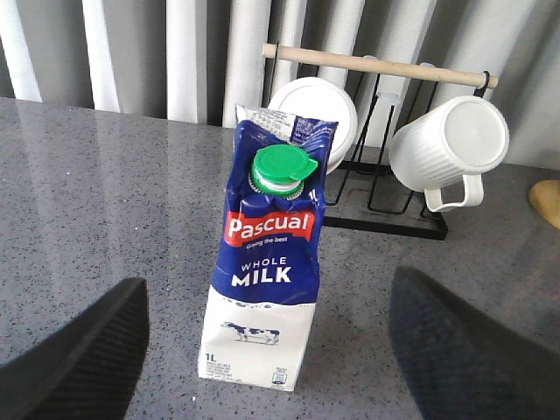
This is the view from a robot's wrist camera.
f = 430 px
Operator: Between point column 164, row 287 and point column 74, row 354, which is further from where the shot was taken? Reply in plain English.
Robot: Probably point column 164, row 287.
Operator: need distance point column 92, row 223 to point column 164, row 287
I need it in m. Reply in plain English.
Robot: Roughly 0.119 meters.
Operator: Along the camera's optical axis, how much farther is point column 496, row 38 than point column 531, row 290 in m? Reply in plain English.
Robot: Looks like 0.091 meters.
